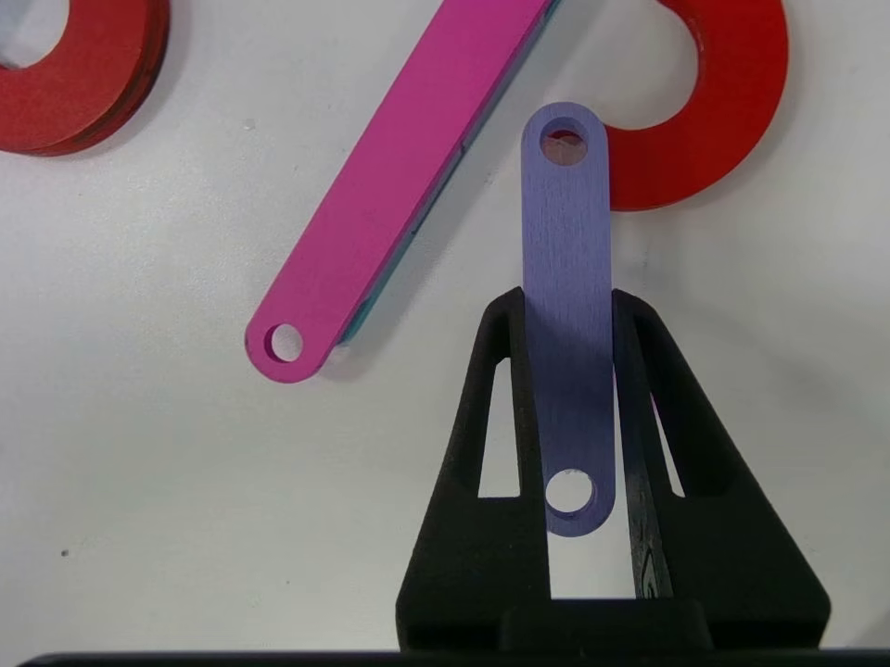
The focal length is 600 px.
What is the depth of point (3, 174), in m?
0.158
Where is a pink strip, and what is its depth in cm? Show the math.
Position in the image: (427, 119)
Endpoints: (352, 154), (430, 201)
Span in pixels = sqrt((430 - 352)^2 + (201 - 154)^2) = 91 px
Actual span: about 2.1 cm
Distance from the camera = focal length * actual span / span in pixels = 600 * 2.1 / 91 = 13.8 cm
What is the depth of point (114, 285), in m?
0.158
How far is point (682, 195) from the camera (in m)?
0.139
